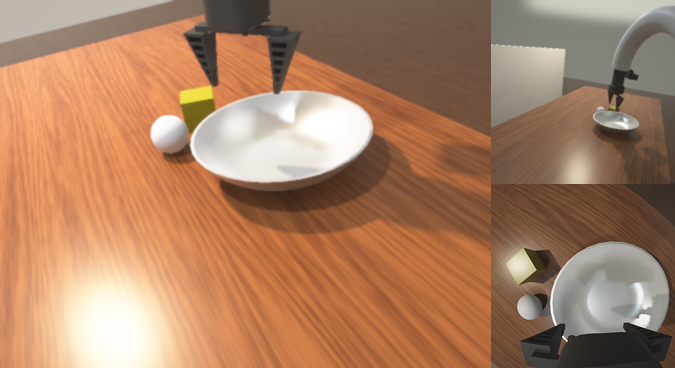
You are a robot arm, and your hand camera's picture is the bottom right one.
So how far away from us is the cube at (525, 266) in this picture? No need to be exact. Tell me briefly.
Close to 16 centimeters.
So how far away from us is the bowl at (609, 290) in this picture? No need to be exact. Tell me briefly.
That's 19 centimeters.
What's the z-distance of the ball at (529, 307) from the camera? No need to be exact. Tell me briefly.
Depth: 17 centimeters.
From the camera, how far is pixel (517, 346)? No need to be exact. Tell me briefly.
Around 22 centimeters.
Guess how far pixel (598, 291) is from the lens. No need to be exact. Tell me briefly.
Pixel (598, 291) sits about 19 centimeters away.
